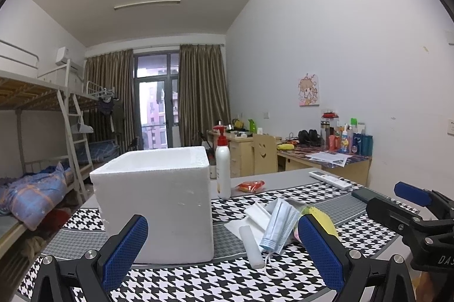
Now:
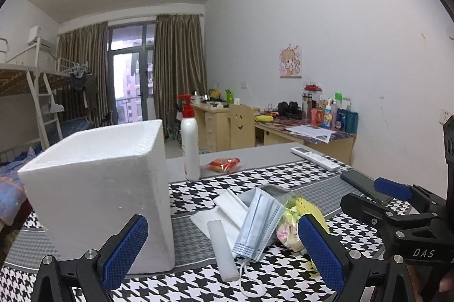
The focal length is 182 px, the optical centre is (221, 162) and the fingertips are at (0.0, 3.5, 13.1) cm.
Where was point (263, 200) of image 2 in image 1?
[283, 206]
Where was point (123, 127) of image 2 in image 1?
[171, 150]
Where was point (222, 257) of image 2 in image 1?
[251, 252]
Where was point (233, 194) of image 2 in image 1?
[260, 206]
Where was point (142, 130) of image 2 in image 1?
[187, 154]
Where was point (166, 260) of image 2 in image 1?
[207, 251]
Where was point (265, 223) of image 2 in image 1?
[284, 224]
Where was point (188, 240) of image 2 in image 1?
[223, 240]
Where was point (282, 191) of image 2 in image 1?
[299, 204]
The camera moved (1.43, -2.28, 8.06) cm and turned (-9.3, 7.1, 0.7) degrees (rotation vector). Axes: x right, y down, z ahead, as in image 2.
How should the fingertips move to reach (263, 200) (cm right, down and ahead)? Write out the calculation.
In image 1: (283, 206)
Lens distortion: too large to triangulate
Estimated depth ≈ 22.0 cm
Right of the camera ≈ 5.2 cm
Down from the camera ≈ 4.7 cm
Offset = (right, down, depth) - fingertips = (5.2, 4.7, 22.0) - (0.0, 3.5, 13.1) = (5.2, 1.2, 8.9) cm
Between the fingers? no
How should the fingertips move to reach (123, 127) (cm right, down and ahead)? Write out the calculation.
In image 1: (171, 150)
Lens distortion: too large to triangulate
Estimated depth ≈ 25.8 cm
Right of the camera ≈ -15.8 cm
Down from the camera ≈ -5.6 cm
Offset = (right, down, depth) - fingertips = (-15.8, -5.6, 25.8) - (0.0, 3.5, 13.1) = (-15.8, -9.1, 12.7) cm
Between the fingers? no
